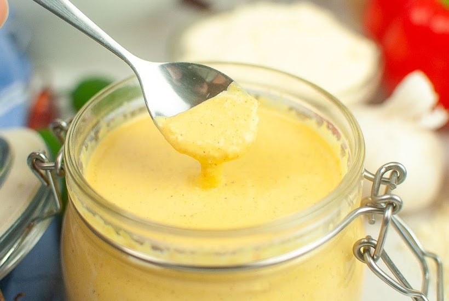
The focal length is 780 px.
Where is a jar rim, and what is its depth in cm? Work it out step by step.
Pixel: (206, 232)
Endpoints: (66, 171), (362, 165)
Size in pixels = sqrt((362 - 66)**2 + (171 - 165)**2) = 296 px
Real size ~ 8.8 cm
Depth = focal length * real size / size in pixels = 780 * 8.8 / 296 = 23.2 cm
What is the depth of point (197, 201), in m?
0.248
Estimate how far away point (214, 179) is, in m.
0.253
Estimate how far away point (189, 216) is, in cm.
24.1
